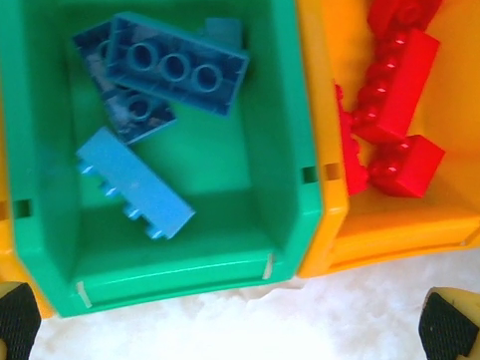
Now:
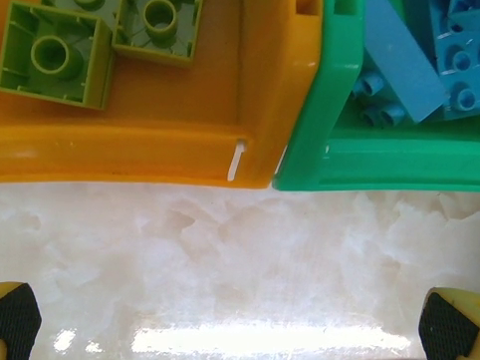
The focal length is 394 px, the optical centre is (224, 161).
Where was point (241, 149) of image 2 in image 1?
hidden
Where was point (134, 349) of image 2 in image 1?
out of view
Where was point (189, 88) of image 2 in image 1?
hidden
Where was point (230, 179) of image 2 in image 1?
hidden
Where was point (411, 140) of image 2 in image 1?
[152, 264]
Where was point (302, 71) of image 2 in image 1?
[3, 256]
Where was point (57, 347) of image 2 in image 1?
out of view
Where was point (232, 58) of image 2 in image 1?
hidden
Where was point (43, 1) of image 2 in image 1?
out of view
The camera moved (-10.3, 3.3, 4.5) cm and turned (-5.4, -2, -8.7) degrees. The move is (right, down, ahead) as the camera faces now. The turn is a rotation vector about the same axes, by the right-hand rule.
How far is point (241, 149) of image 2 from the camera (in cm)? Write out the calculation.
In image 1: hidden, so can't triangulate
Depth ≈ 13.8 cm
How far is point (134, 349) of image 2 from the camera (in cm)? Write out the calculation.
In image 1: out of view, so can't triangulate
Depth ≈ 18.4 cm
